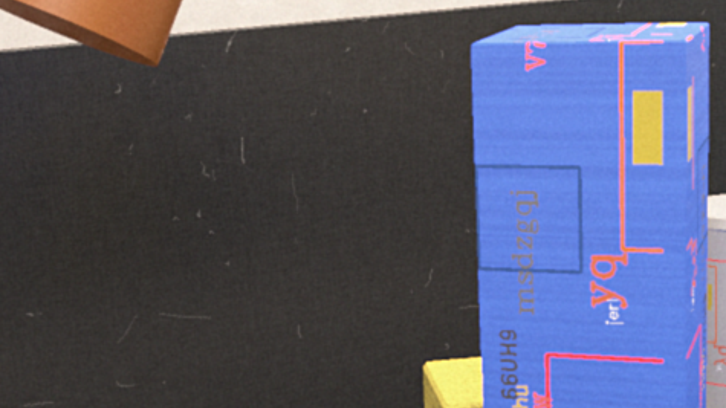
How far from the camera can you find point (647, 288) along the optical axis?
0.50 m

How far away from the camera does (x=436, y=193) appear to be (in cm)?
108.7

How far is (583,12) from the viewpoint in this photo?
113.6 centimetres

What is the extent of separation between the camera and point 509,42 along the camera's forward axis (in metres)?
0.50

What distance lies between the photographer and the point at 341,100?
3.385 feet

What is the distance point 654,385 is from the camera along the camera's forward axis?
50.6 cm

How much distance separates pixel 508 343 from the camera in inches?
20.51

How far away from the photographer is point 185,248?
98.4 centimetres
